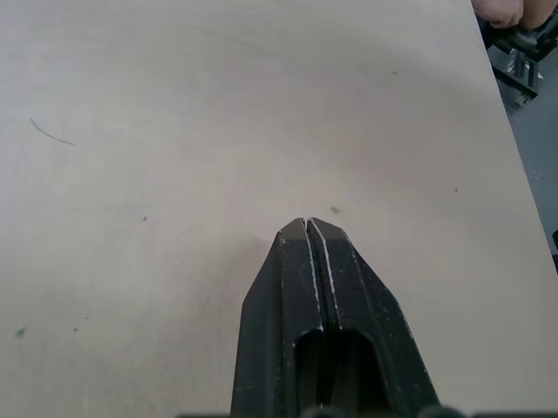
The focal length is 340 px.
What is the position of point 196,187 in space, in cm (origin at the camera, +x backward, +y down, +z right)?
(-12.2, -0.6, -2.8)

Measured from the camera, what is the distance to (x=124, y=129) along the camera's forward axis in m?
0.13

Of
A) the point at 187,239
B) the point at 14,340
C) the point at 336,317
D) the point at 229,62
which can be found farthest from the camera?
the point at 229,62

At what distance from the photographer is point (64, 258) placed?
9.9cm

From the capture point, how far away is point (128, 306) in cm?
9.3

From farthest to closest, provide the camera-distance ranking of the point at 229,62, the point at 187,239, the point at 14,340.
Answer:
the point at 229,62, the point at 187,239, the point at 14,340

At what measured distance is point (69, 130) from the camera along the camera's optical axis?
0.12 m

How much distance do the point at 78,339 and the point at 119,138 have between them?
72 mm

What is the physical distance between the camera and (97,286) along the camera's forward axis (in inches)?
3.75

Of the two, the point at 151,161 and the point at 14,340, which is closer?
the point at 14,340

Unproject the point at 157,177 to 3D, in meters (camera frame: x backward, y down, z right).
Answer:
(-0.122, -0.010, -0.042)

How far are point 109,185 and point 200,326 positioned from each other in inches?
2.21

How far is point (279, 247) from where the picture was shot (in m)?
0.08

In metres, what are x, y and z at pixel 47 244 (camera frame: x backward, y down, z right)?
(-0.100, 0.011, -0.067)

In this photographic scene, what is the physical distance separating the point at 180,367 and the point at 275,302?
0.137ft

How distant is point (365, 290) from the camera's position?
66 millimetres

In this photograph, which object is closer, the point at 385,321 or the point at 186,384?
the point at 385,321

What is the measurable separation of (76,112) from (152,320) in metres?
0.09

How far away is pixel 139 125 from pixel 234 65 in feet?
0.21

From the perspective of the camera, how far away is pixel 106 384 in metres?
0.08

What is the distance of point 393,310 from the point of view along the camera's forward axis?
0.07m

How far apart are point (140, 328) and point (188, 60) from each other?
0.12 meters

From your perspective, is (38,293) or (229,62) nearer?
(38,293)
